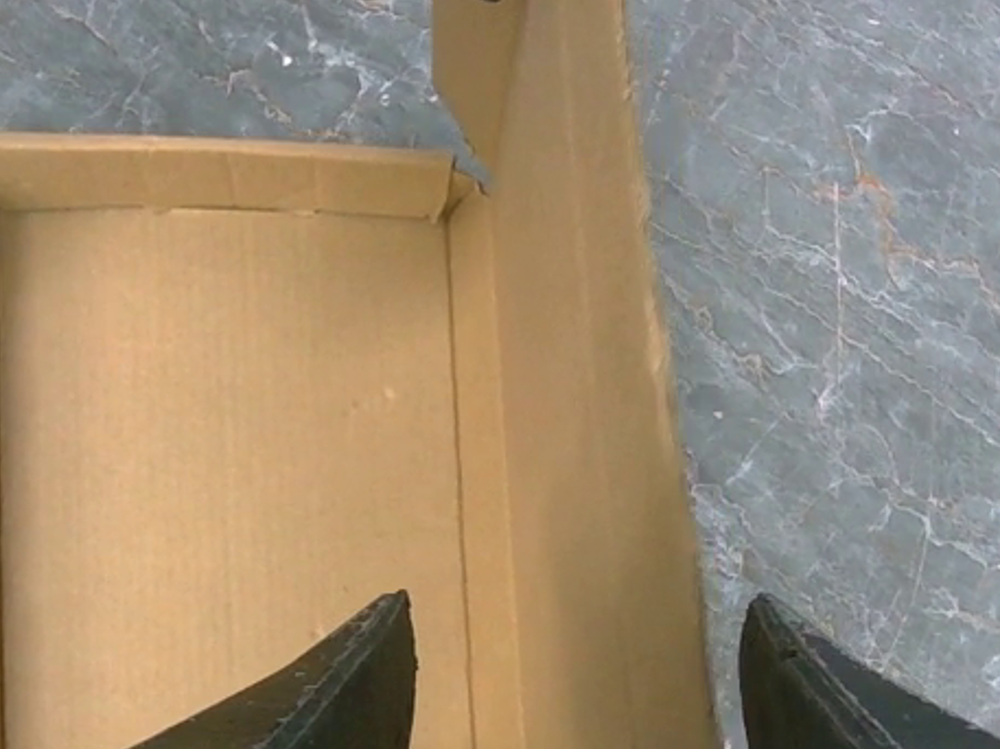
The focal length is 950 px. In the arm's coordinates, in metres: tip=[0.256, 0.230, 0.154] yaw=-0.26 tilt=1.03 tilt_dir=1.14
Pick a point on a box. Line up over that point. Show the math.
Box: pixel (309, 395)
Going straight down, the gripper lands at: (459, 615)
Error right in the picture ≈ -0.046 m
Error up in the picture ≈ 0.065 m
Picture right, in the arm's axes = (cos(yaw), sin(yaw)) = (cos(-0.26), sin(-0.26)) = (0.966, -0.257)
Picture up, in the arm's axes = (-sin(yaw), cos(yaw)) = (0.257, 0.966)
Move = error right × picture right + error up × picture up = -0.046 × (0.966, -0.257) + 0.065 × (0.257, 0.966) = (-0.028, 0.075) m
Goal = tip + move = (0.256, 0.230) + (-0.028, 0.075) = (0.228, 0.305) m
Distance to move = √((-0.028)² + 0.075²) = 0.080 m
Lined up already (within 0.02 m)? 0.080 ≥ 0.02, so no
